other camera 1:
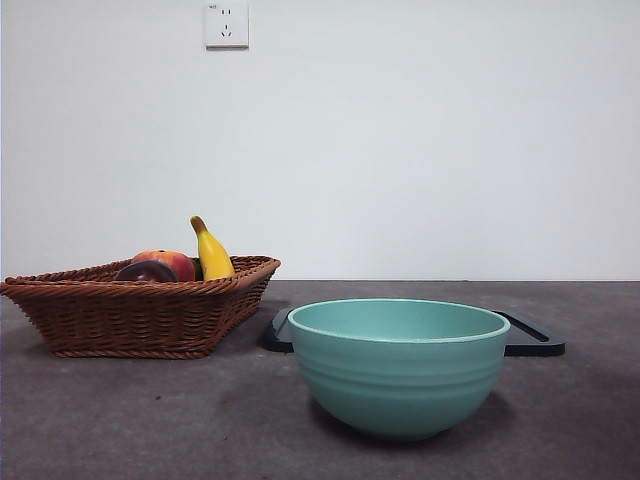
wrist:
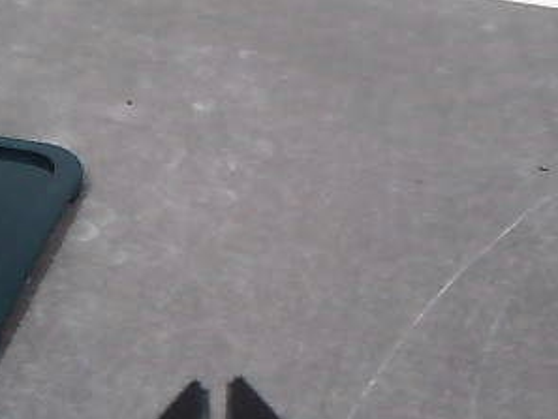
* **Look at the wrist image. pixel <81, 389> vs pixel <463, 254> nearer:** Pixel <81, 389>
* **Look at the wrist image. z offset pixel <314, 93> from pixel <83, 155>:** 9.7 cm
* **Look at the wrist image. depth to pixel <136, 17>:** 55.3 cm
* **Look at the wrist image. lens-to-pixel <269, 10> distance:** 60.3 cm
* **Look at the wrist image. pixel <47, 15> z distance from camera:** 53.4 cm
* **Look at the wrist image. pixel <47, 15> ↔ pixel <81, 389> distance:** 32.9 cm
